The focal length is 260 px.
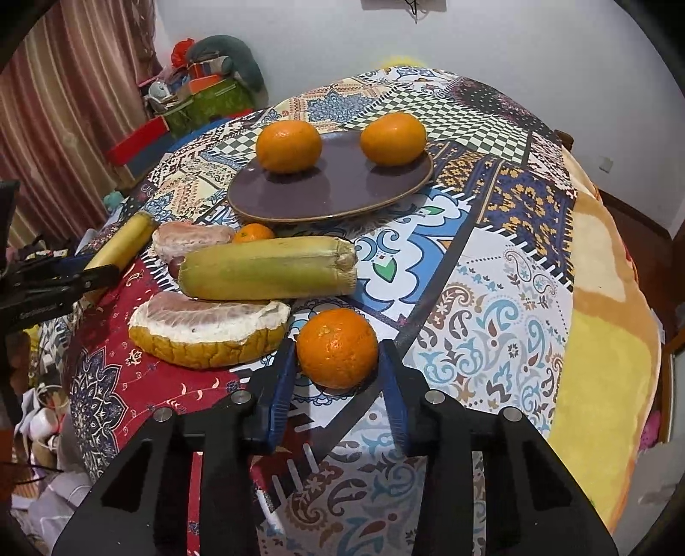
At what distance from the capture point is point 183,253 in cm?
18.6

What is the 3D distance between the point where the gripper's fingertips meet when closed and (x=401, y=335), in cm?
3.5

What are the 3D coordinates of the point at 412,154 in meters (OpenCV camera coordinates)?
(0.070, -0.116, 0.211)

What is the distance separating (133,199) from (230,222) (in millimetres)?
291

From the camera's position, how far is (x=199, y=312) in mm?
141

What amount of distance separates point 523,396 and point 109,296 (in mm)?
321

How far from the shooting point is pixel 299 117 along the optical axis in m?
0.38

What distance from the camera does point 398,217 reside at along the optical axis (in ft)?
0.61

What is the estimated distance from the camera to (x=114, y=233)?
11.93 inches

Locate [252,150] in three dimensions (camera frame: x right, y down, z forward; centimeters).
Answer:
(-11.6, -18.9, 33.1)

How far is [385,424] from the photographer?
4.07 inches

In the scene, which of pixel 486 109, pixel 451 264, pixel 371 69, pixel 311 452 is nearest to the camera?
pixel 311 452

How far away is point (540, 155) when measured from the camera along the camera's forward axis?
0.25 meters

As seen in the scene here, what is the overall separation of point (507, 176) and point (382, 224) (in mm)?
157

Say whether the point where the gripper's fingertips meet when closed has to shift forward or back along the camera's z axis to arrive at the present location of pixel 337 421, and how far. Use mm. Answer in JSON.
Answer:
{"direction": "back", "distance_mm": 22}

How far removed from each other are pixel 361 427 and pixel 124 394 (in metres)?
0.14

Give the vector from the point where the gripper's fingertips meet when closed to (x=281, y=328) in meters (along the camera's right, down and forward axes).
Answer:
(-0.030, -0.012, 0.010)

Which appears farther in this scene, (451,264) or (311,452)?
(451,264)

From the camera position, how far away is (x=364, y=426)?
10.4 centimetres

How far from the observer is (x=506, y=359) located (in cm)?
11.3

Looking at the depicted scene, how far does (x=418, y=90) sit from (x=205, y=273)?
0.52m

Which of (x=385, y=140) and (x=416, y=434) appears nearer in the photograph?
(x=416, y=434)

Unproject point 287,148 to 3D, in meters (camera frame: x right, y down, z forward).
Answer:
(-0.045, -0.127, 0.224)

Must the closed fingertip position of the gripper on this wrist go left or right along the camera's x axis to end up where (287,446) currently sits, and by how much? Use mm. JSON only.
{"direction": "left", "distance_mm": 22}

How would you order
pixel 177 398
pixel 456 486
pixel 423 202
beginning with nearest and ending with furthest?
pixel 456 486 < pixel 177 398 < pixel 423 202

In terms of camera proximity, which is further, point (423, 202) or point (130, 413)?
point (423, 202)

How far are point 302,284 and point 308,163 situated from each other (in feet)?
0.52
